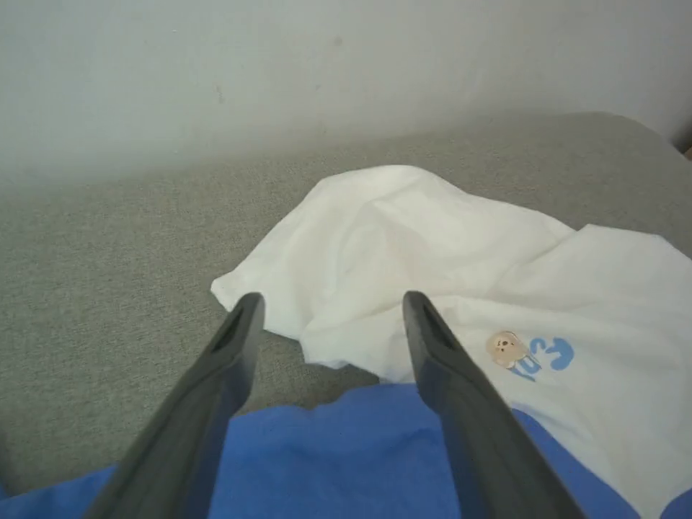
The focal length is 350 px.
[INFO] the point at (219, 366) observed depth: 76 millimetres
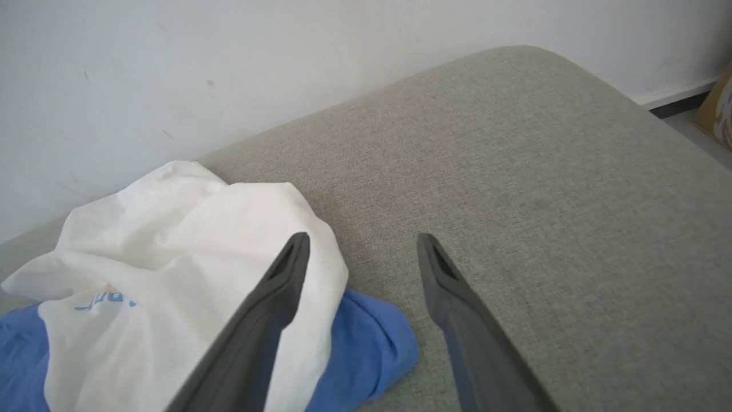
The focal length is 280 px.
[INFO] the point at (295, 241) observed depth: 96 millimetres
